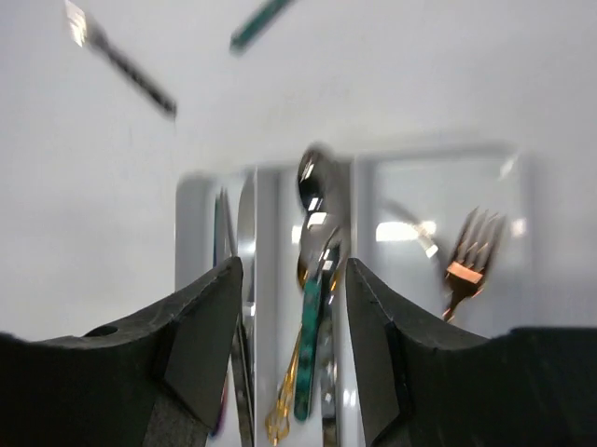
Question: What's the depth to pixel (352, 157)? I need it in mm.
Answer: 284 mm.

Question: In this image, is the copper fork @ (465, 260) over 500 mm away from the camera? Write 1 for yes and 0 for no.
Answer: 0

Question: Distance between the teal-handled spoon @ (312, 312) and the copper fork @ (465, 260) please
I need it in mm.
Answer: 110 mm.

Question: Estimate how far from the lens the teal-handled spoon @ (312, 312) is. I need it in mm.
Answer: 265 mm.

